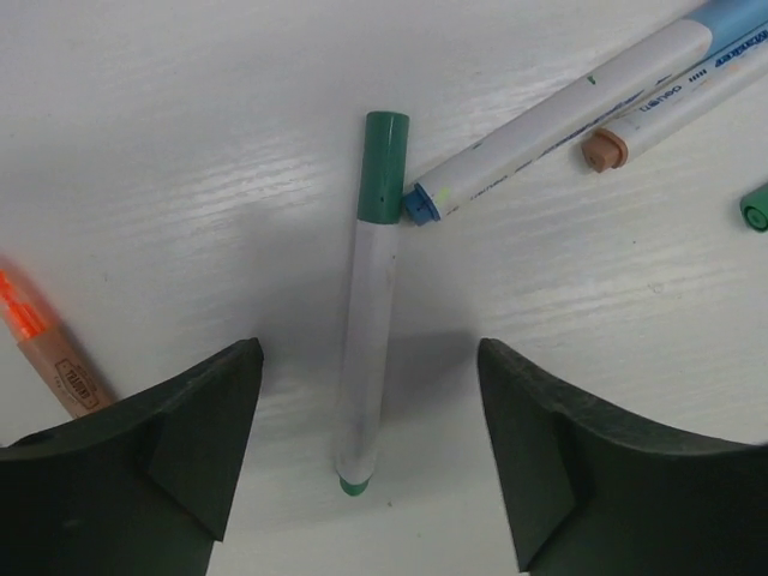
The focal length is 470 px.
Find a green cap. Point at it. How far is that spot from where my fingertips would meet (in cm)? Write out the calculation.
Where the fingertips would meet: at (368, 346), depth ≈ 14.9 cm
Green cap: at (382, 177), depth ≈ 13.1 cm
Forward = object depth - fingertip depth = 13.1 - 14.9 = -1.8 cm
Right of the fingertips ≈ 0.4 cm
Down from the fingertips ≈ -4.9 cm
Straight-line distance = sqrt(forward^2 + right^2 + down^2) = sqrt((-1.8)^2 + 0.4^2 + (-4.9)^2) = 5.2 cm
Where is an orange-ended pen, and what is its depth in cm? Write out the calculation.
Pixel: (67, 375)
Edge pixels: (27, 358), (61, 332)
Size in pixels = sqrt((61 - 27)^2 + (358 - 332)^2) = 43 px
Actual size ≈ 1.2 cm
Distance from the camera = focal length * actual size / size in pixels = 470 * 1.2 / 43 = 13.1 cm
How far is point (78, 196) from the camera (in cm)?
13.4
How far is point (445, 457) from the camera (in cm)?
16.6
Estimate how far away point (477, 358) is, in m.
0.158
